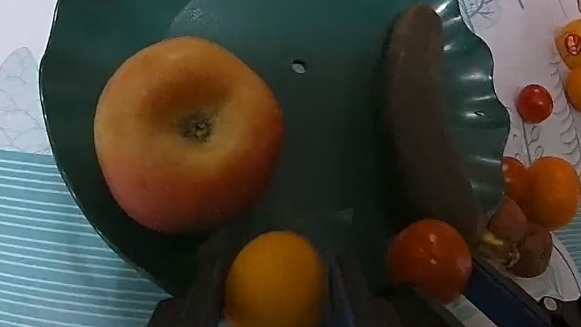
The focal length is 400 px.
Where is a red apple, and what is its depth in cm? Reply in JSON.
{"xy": [187, 124], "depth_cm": 12.3}
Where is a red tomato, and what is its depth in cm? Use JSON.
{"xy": [430, 254], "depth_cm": 13.6}
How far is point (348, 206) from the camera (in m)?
0.186
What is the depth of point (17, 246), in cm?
14.7
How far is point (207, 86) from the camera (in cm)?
12.3
